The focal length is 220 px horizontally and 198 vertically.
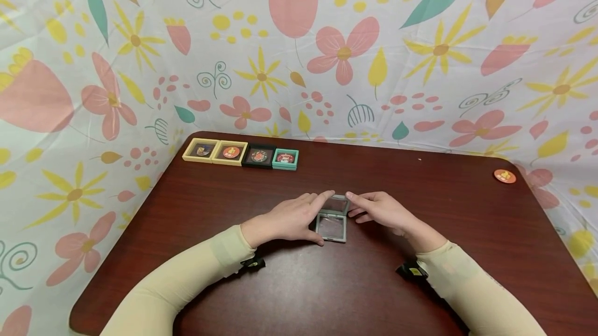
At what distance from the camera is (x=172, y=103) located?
635 millimetres

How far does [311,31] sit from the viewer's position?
423 mm

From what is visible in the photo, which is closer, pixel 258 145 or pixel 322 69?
pixel 322 69

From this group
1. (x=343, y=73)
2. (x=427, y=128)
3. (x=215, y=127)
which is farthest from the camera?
(x=215, y=127)

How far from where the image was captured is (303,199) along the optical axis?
1.645 ft

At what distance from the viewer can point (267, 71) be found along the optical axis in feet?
1.681

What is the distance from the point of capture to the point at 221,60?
1.721ft

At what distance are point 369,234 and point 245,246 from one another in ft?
1.177

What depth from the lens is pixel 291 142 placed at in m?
0.728

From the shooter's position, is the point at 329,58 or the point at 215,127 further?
the point at 215,127

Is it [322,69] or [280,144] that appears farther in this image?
[280,144]

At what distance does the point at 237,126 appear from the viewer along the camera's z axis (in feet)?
2.340

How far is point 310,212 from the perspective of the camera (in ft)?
1.495

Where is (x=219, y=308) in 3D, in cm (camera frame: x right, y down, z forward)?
(-14.0, 30.5, 43.3)

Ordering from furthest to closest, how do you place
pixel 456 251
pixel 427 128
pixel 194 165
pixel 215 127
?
pixel 215 127
pixel 194 165
pixel 427 128
pixel 456 251

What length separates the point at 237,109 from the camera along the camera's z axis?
643 mm

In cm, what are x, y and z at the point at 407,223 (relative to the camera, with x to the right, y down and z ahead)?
(22.0, 11.6, 41.9)

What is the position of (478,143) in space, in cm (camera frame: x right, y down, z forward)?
(52.9, -7.7, 62.5)

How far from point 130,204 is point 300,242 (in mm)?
409

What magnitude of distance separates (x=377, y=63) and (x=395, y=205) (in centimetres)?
33.1

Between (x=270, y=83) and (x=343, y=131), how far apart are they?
10.19 inches

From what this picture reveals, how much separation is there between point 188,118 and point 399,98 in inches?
23.78

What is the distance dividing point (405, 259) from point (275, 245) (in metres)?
0.285
